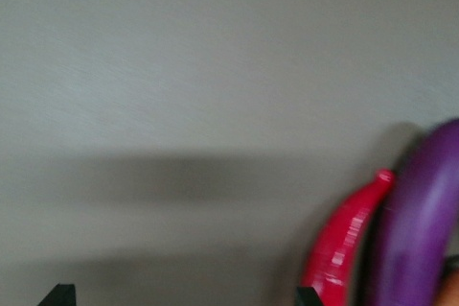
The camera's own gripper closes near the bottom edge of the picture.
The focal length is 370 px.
To point straight at the purple eggplant seen at column 424, row 203, the robot's hand shifts in its camera picture up.
The remaining forward travel before the fingers are even with the purple eggplant seen at column 424, row 203 is 0.051 metres.
In the photo, the purple eggplant seen at column 424, row 203 is found to the right of the gripper.
